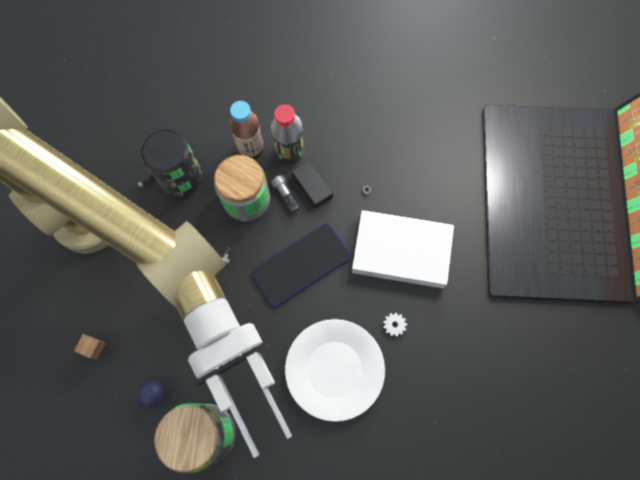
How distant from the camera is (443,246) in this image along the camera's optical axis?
0.945m

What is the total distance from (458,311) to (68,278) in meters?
0.643

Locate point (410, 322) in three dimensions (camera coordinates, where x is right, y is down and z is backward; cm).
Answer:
(14.6, 13.3, -94.2)

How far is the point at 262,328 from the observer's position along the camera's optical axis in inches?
37.03

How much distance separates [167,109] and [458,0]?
1.921 ft

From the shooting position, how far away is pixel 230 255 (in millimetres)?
975

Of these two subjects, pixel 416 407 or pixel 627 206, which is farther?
pixel 627 206

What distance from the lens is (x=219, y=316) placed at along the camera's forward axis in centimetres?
75.8

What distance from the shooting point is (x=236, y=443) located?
892 millimetres

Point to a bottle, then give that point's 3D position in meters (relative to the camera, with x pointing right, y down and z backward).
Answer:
(246,130), at (-0.116, -0.173, -0.923)

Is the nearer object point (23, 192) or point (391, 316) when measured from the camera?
point (23, 192)

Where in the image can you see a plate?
(335, 370)

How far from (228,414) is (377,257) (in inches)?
13.23

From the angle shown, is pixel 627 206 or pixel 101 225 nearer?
pixel 101 225

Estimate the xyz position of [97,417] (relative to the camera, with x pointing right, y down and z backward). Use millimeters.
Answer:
(-345, 275, -904)

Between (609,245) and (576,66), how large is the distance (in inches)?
13.58

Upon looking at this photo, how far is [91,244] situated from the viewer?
3.106 feet

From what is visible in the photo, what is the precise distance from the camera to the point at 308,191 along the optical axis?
38.61 inches

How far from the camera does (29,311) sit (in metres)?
0.951
